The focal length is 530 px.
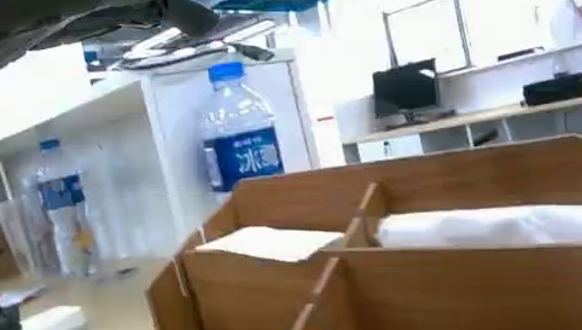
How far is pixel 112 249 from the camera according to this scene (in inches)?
35.46

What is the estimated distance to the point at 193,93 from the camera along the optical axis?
0.474 meters

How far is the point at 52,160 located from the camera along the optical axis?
33.79 inches

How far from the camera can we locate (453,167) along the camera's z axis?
24.0 centimetres

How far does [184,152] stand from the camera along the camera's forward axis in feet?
1.534

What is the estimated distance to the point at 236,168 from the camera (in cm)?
44.4
